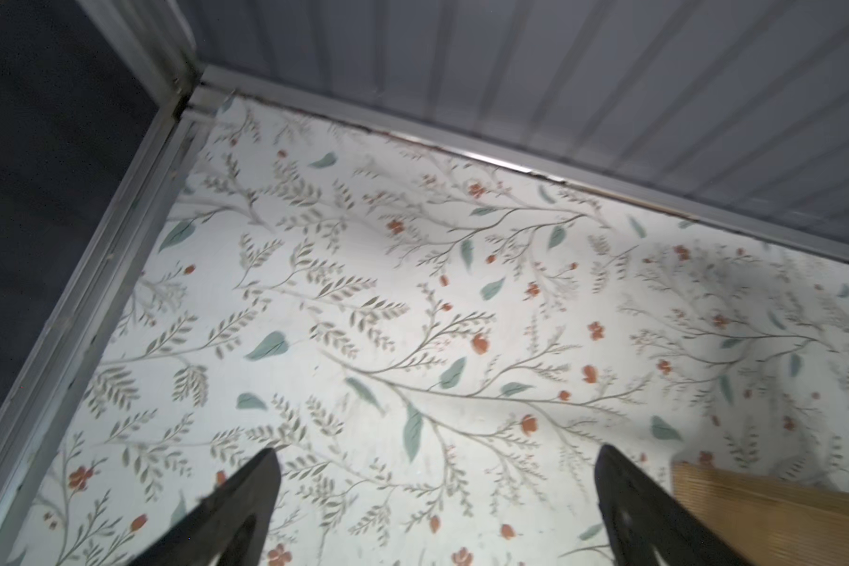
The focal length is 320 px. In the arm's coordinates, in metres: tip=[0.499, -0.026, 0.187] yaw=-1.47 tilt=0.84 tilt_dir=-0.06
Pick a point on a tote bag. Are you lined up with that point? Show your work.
Tote bag: pixel (768, 514)
Where the gripper would land if lowered vertically: (397, 428)
Offset right in the image ≈ 0.254 m
Offset up in the image ≈ -0.053 m
Image right, in the arm's axes = (cos(yaw), sin(yaw)) = (cos(-1.47), sin(-1.47)) = (0.101, -0.995)
Image up, in the arm's axes = (-sin(yaw), cos(yaw)) = (0.995, 0.101)
Move = offset right * image right + offset up * image up = 0.254 * (0.101, -0.995) + (-0.053) * (0.995, 0.101) = (-0.027, -0.258) m
Goal = tip + move = (0.499, -0.026) + (-0.027, -0.258) = (0.472, -0.284) m
Distance to move = sqrt((-0.027)^2 + (-0.258)^2) = 0.259 m
Lined up (within 0.02 m)? 0.259 >= 0.02, so no
